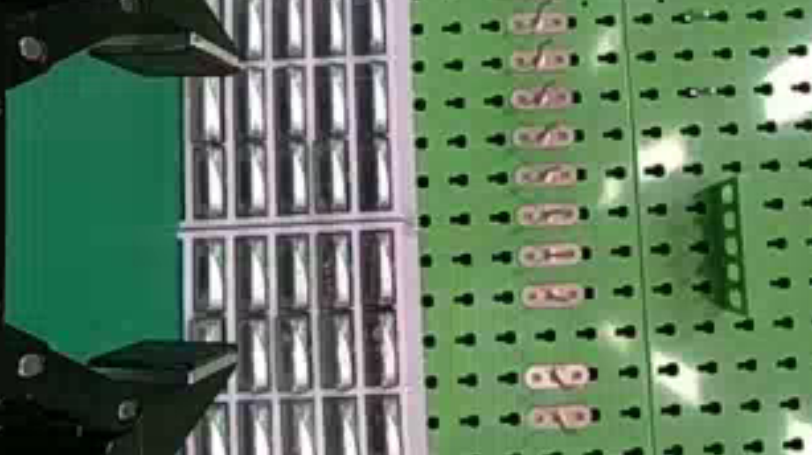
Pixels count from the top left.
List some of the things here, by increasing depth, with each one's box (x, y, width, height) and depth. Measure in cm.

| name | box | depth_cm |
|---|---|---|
| silver metal part | [278, 315, 34, 79] | 55.5 |
| silver metal part | [238, 320, 34, 74] | 55.8 |
| silver metal part | [278, 235, 34, 75] | 56.3 |
| silver metal part | [193, 241, 34, 71] | 56.7 |
| silver metal part | [235, 238, 35, 74] | 56.8 |
| silver metal part | [190, 77, 35, 66] | 57.6 |
| silver metal part | [275, 66, 32, 74] | 57.9 |
| silver metal part | [235, 69, 32, 71] | 58.2 |

